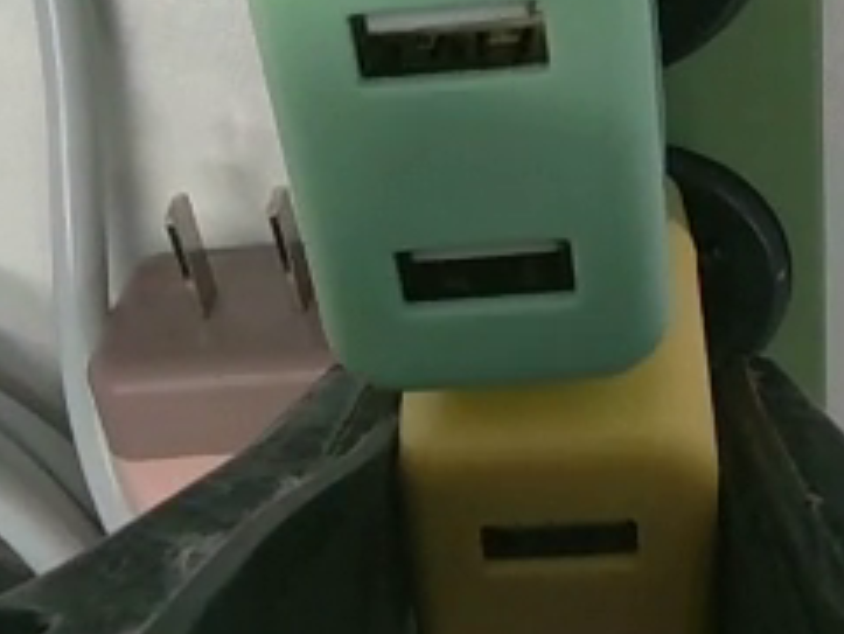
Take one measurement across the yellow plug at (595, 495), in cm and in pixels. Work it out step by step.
Real size ≈ 2.4 cm
Opposite edges: (409, 517), (715, 481)
Apparent size = √((715 - 409)² + (517 - 481)²) = 308 px
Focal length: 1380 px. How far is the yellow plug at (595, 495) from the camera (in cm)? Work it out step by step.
Distance from the camera = focal length × real size / apparent size = 1380 × 2.4 / 308 = 10.8 cm
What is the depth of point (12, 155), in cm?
18.0
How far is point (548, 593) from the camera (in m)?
0.112
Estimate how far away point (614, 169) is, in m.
0.095
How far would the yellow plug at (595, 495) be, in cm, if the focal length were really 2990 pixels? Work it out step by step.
Distance from the camera = focal length × real size / apparent size = 2990 × 2.4 / 308 = 23.3 cm
